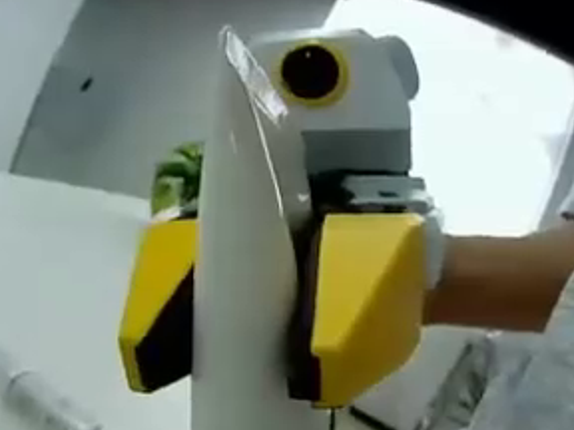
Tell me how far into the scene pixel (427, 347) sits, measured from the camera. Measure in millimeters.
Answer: 2300 millimeters
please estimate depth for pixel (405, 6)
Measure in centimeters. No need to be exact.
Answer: 265 centimeters
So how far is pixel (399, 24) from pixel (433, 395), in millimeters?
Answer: 2408 millimeters
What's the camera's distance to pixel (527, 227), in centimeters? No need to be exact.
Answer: 226 centimeters
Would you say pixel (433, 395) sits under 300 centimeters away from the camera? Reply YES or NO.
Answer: YES
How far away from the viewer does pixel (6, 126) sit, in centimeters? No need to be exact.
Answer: 250 centimeters
